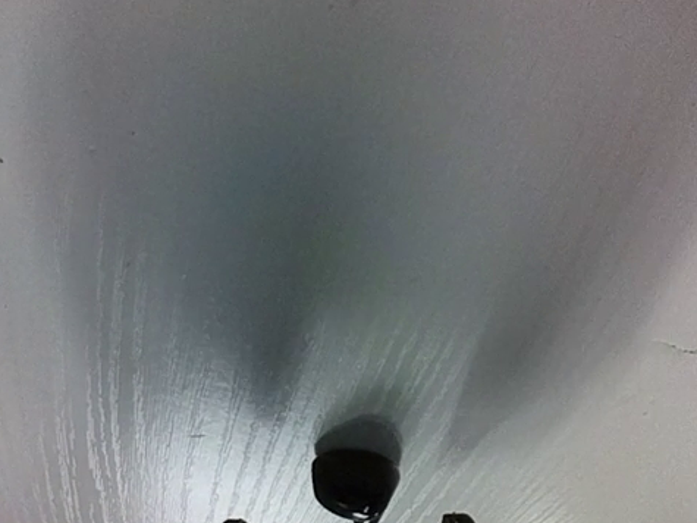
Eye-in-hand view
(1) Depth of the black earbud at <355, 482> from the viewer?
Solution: 9.7 cm
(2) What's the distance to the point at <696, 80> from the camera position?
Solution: 6.3 cm
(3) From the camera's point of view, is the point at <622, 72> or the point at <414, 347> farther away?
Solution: The point at <414, 347>
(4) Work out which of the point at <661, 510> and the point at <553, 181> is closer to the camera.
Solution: The point at <553, 181>
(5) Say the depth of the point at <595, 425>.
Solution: 10.2 cm
